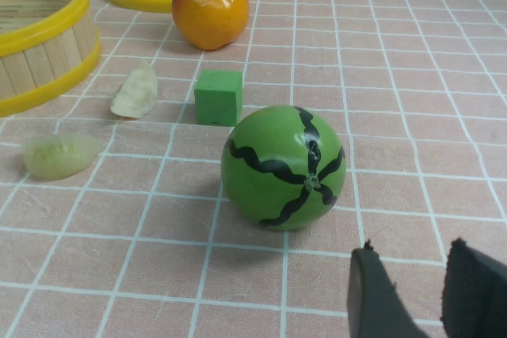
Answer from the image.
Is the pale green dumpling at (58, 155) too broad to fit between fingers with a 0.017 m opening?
Yes
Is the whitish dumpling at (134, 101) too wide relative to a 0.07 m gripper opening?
No
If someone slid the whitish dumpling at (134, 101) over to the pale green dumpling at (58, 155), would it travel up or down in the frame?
Down
